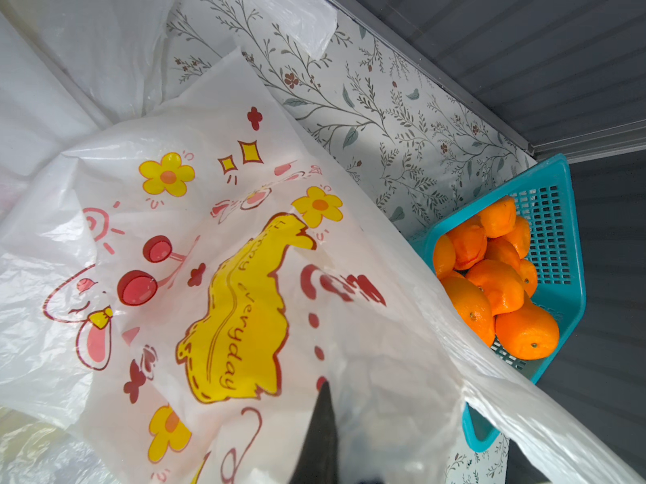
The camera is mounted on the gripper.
How much depth separates pixel x=88, y=385 from pixel x=559, y=224? Give it in millimetres. Leave out the unit.
Answer:
228
What distance separates pixel x=436, y=61 from the loose oranges at x=499, y=285? Give it in millimetres. Leave out the unit.
Answer:
338
How much further away from here is pixel x=355, y=24 than pixel x=44, y=236? Give it in millimetres. Leave out the unit.
Answer:
141
